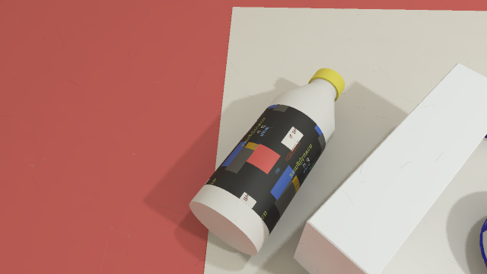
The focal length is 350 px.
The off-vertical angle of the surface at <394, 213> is 90 deg.
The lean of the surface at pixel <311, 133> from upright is 51 deg.
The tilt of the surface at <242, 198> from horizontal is 12 deg.
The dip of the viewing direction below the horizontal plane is 56 deg.
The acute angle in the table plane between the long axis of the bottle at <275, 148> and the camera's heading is 35 deg.
